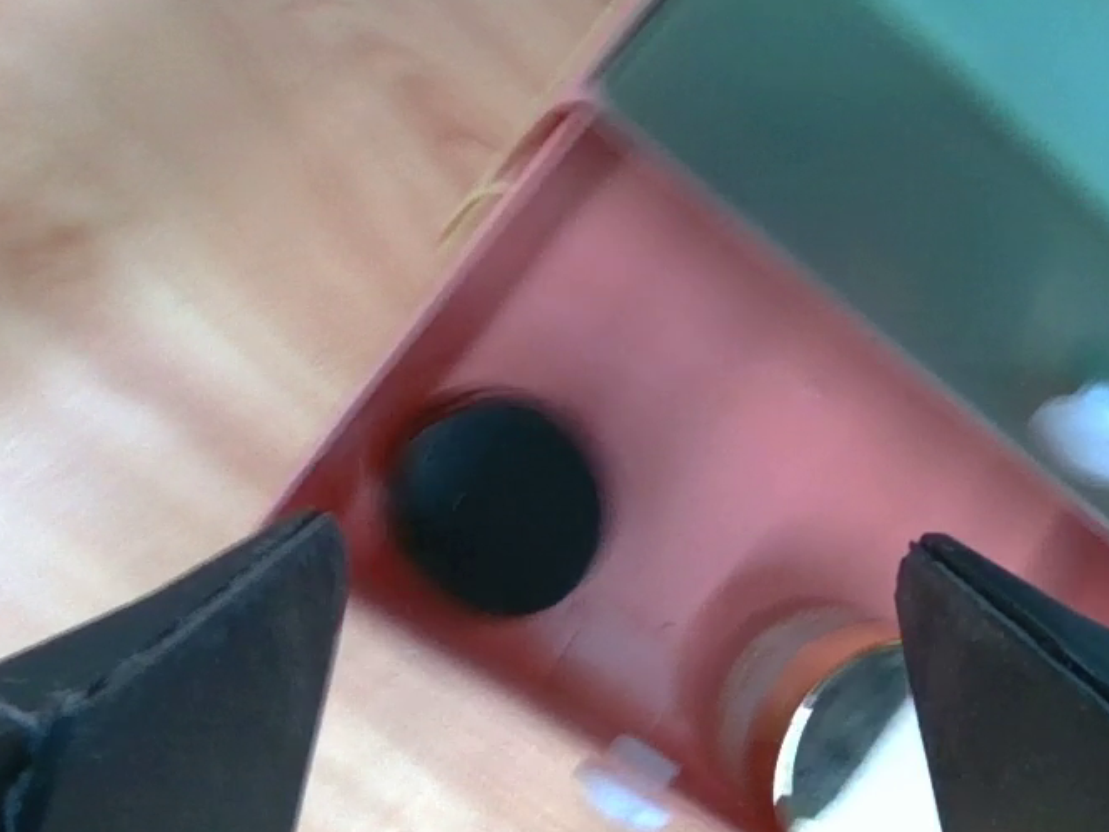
> Check whether the black jar at (496,502) measures more than 0.022 meters from side to side. Reply YES or NO.
YES
> What's the range from the camera to the gold-rimmed round compact at (859,744)? A rough figure will do.
0.21 meters
> Along the viewing direction, how far away is the black jar at (496,502)? A rough figure will do.
0.23 meters
